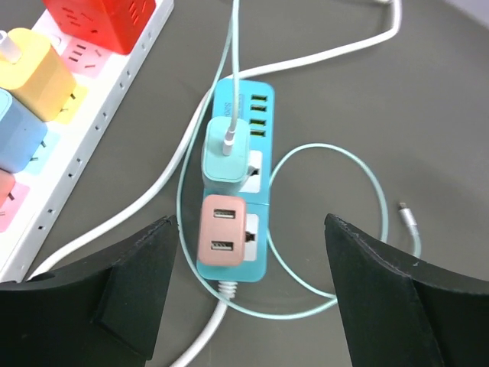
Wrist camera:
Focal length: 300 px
measured depth of the pink plug at (221, 229) (cm): 16.8
gripper lateral delta to the white power strip at (85, 115) (cm): 12.5 left
forward fingertip travel left to the mint plug at (225, 148) (cm): 4.8
the yellow plug at (30, 73) lateral offset from jaws (cm): 13.5 left
finger-to-red cube gap (cm): 17.9
lateral correction for the blue plug at (15, 134) (cm): 14.9 left
fingertip advance needed to reach the blue plug at (15, 134) (cm): 6.2
